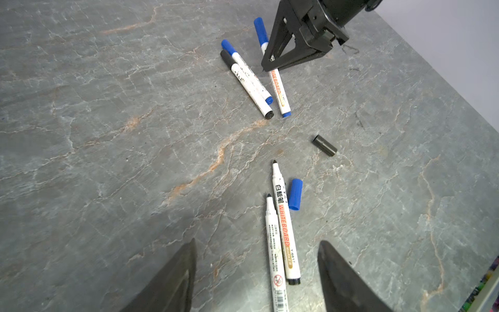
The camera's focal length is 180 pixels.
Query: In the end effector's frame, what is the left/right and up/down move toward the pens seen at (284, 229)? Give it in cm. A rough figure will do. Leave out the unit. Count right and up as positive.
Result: (4, -7)
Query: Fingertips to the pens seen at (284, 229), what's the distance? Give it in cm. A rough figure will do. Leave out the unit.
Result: 10
